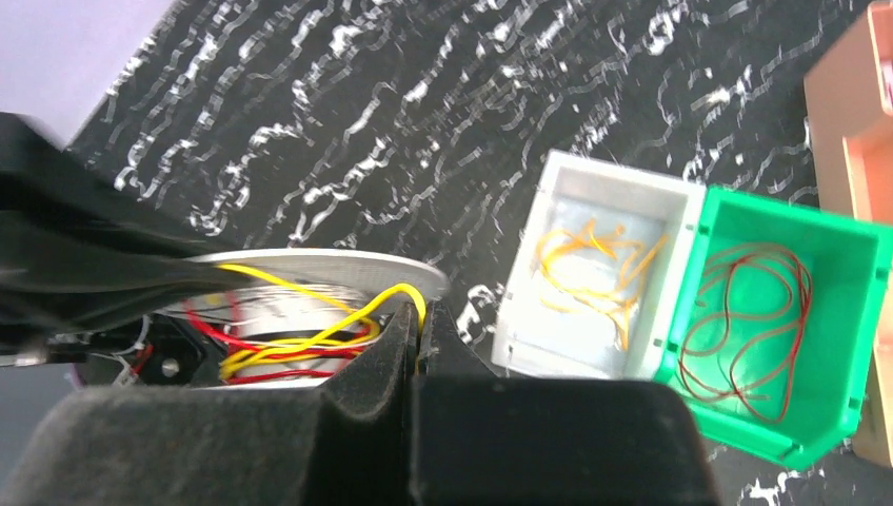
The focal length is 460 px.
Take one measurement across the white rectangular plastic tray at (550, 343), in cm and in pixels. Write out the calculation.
True span ≈ 12.0 cm
Edges: (517, 254), (677, 296)
Span in pixels = sqrt((677 - 517)^2 + (296 - 254)^2) = 165 px
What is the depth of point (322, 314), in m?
0.266
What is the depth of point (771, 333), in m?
0.373
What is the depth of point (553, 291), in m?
0.423
